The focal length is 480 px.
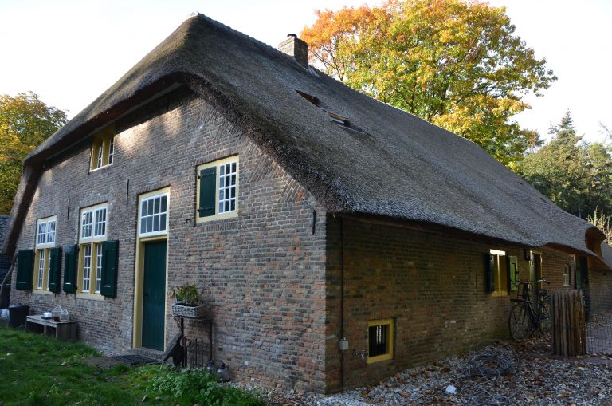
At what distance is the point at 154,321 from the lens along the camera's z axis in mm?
9211

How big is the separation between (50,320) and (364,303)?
27.9 ft

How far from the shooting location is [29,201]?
14805 mm

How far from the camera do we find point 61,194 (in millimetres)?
13070

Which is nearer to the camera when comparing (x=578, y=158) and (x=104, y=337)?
(x=104, y=337)

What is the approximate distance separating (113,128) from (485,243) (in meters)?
8.75

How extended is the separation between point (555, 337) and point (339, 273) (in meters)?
5.31

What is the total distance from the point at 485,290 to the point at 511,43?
1544 centimetres

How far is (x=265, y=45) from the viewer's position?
41.8ft

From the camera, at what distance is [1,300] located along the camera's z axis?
53.2 ft

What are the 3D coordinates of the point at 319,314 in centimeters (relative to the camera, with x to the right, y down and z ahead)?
(17, 143, 620)

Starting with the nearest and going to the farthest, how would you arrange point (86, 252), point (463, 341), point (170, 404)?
point (170, 404) → point (463, 341) → point (86, 252)

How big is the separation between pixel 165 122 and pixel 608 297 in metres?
19.8

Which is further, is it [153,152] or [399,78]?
[399,78]

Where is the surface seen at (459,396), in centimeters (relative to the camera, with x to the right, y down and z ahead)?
(200, 252, 630)

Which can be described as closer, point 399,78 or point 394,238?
point 394,238

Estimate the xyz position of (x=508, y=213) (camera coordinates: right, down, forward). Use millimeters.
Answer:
(4593, 235, 10969)

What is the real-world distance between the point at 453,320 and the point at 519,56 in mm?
16590

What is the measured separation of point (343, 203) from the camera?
18.5ft

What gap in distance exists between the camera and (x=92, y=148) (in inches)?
473

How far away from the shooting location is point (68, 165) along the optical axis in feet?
42.8

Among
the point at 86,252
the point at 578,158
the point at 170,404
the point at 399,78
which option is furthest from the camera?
the point at 578,158

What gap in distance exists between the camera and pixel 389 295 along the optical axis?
732 centimetres
